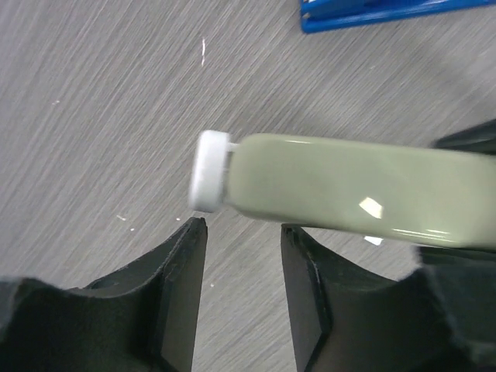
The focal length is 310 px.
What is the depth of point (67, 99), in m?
0.32
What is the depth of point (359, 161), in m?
0.09
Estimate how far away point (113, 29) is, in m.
0.30
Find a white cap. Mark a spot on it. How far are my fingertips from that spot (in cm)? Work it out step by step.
Where the fingertips would meet: at (241, 225), depth ≈ 14.9 cm
White cap: at (210, 171), depth ≈ 9.9 cm
Forward = object depth − fingertip depth = 9.9 − 14.9 = -5.0 cm
Right of the fingertips ≈ -0.9 cm
Down from the fingertips ≈ -2.3 cm
Straight-line distance = √(forward² + right² + down²) = √((-5.0)² + (-0.9)² + (-2.3)²) = 5.6 cm
